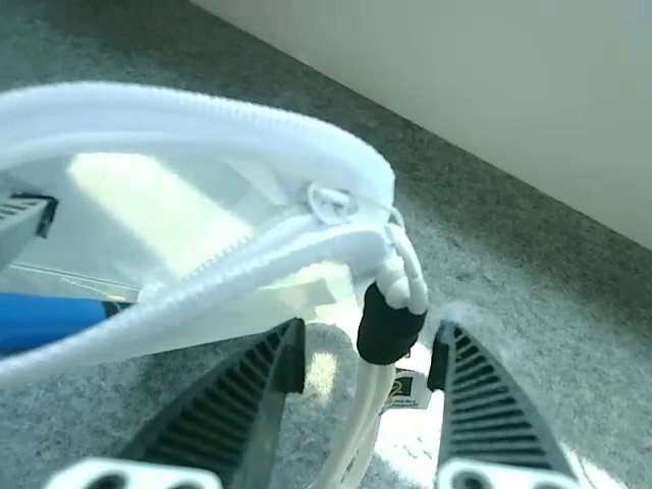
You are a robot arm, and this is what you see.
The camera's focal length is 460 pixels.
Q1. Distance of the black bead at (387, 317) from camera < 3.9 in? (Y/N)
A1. N

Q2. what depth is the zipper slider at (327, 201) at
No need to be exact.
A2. around 5 in

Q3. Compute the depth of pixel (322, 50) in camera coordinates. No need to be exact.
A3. around 18 in

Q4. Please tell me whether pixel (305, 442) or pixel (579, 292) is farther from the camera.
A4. pixel (579, 292)

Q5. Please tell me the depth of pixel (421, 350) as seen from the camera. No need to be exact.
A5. around 11 in

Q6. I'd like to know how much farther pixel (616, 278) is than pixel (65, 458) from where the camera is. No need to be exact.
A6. around 5 in

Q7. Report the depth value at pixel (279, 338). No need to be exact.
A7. around 5 in

